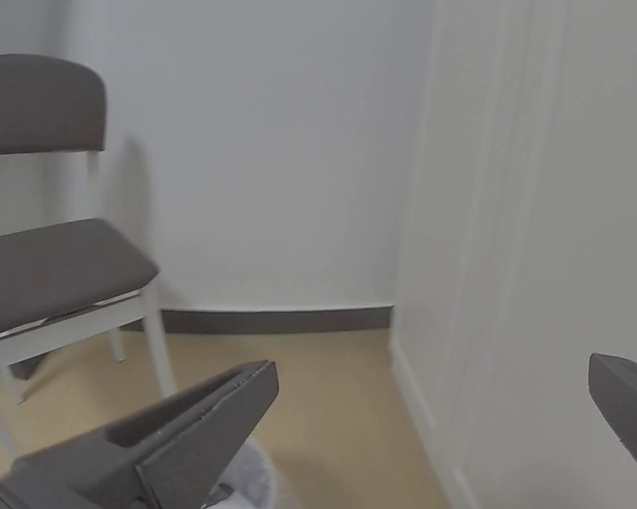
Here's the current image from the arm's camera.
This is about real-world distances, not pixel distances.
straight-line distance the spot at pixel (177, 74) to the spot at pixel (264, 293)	0.681 m
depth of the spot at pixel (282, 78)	0.851 m
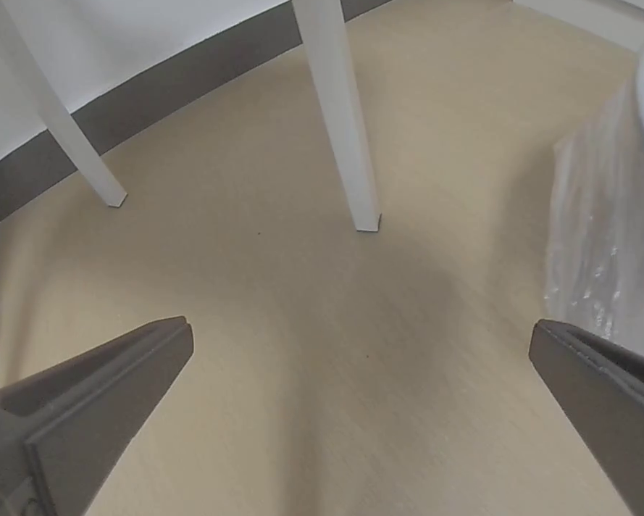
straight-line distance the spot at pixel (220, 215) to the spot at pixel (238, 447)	0.263 m
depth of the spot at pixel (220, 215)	0.466 m
